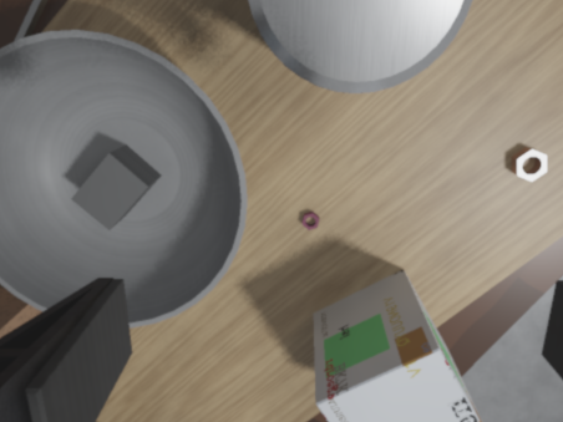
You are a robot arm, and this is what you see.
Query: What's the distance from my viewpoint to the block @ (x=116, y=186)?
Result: Maybe 26.0cm.
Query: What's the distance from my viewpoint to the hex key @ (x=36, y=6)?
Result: Maybe 25.6cm.
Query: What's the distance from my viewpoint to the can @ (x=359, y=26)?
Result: Maybe 15.4cm.
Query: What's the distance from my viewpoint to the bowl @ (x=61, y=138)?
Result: Maybe 27.7cm.
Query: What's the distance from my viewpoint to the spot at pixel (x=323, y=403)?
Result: Maybe 22.8cm.
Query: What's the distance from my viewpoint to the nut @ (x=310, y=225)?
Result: Maybe 28.8cm.
